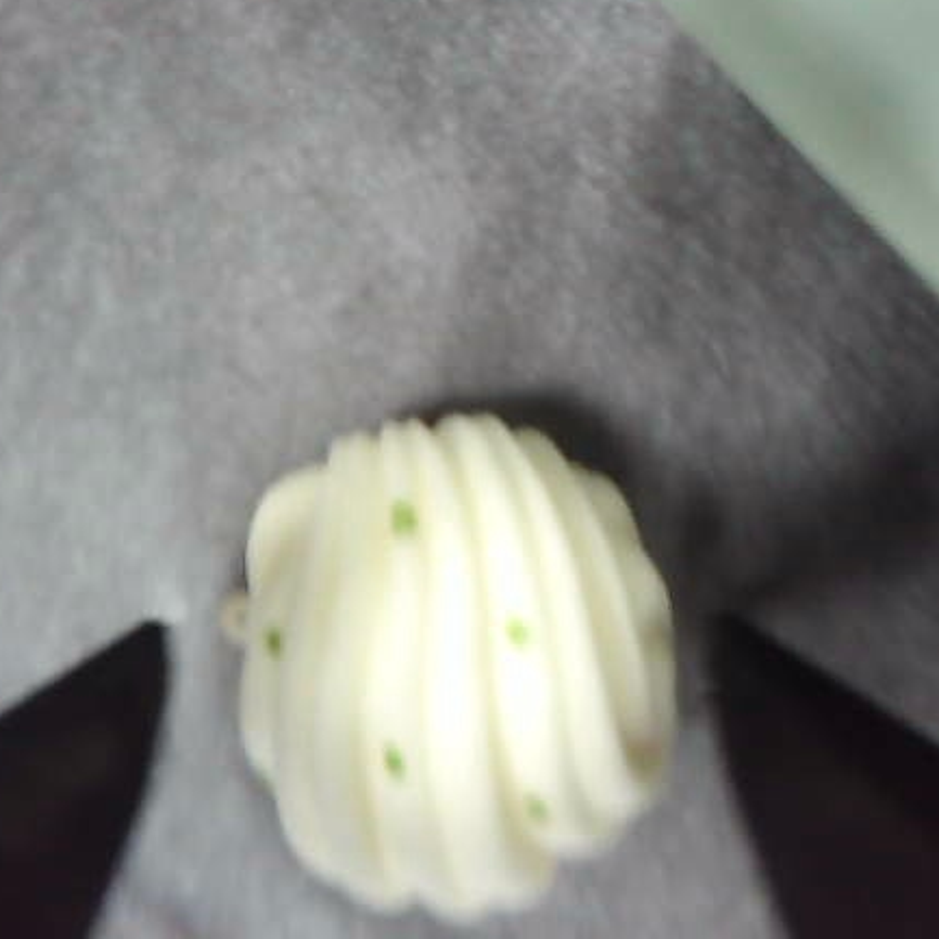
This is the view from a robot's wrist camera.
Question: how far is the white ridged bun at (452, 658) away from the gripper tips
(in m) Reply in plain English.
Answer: Around 0.019 m to the white ridged bun at (452, 658).

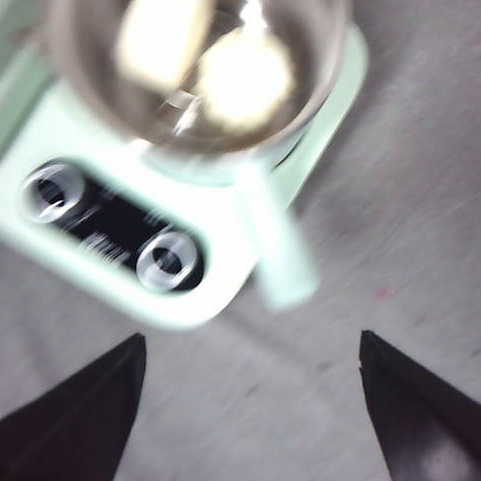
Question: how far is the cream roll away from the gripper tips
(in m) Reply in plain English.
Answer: Around 0.197 m to the cream roll.

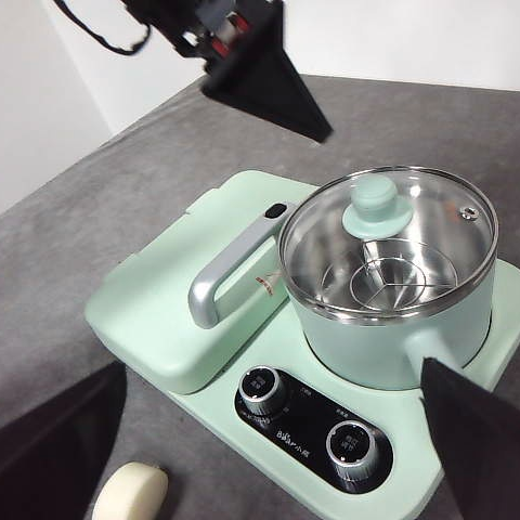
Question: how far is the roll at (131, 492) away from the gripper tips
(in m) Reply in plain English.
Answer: Around 0.315 m to the roll at (131, 492).

